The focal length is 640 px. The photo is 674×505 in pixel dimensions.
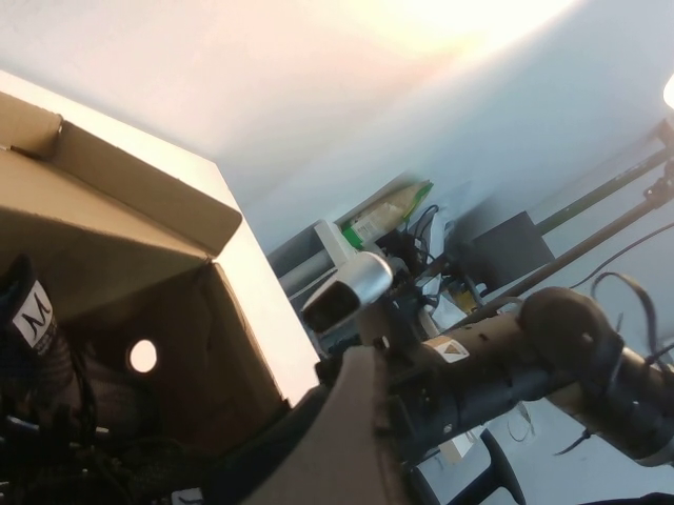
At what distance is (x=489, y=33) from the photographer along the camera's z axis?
3.573 ft

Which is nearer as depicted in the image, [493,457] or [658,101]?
[493,457]

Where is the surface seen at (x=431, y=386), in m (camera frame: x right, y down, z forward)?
(0.056, 0.069, 0.366)

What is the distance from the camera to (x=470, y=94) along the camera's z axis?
4.179 ft

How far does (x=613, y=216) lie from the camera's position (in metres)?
2.512

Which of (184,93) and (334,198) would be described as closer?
(184,93)

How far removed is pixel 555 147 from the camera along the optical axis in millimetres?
1923

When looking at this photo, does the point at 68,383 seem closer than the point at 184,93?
Yes

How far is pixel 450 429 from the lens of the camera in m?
0.370

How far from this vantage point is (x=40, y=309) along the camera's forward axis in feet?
1.051

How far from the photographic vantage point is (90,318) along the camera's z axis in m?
0.458

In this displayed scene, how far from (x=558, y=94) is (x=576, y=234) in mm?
1141

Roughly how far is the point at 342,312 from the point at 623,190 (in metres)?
2.462

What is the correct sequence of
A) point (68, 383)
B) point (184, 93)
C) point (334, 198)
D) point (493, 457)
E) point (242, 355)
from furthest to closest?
point (493, 457)
point (334, 198)
point (184, 93)
point (242, 355)
point (68, 383)

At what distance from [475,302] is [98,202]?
1828mm

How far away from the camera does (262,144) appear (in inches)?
40.63

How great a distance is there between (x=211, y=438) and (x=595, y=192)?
2.395 m

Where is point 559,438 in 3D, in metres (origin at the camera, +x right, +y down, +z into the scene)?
(0.861, 0.655, 2.455)

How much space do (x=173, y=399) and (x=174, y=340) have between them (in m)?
0.044

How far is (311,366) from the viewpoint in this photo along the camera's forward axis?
2.853 feet

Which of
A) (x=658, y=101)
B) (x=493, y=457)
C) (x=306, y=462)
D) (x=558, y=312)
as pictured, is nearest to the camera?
(x=306, y=462)

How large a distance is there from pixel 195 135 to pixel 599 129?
150.2 centimetres

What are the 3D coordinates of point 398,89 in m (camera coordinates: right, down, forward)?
(0.112, -0.306, 1.106)
